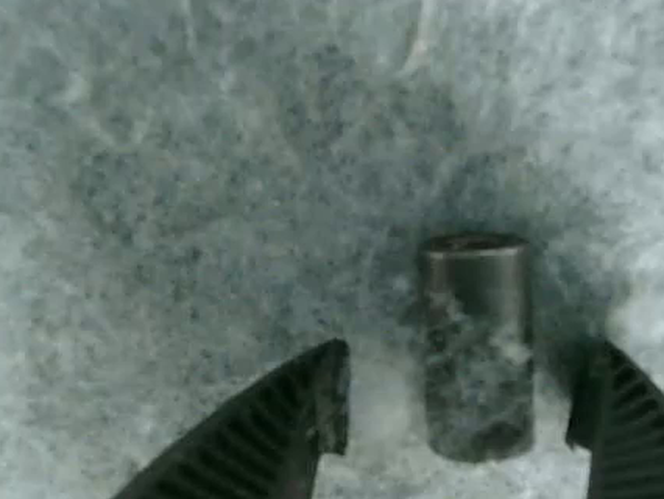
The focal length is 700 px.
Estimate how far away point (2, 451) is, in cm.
13.7
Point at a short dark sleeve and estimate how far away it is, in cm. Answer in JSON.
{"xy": [476, 345], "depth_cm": 11.0}
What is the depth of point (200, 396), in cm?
13.0
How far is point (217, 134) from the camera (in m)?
0.12
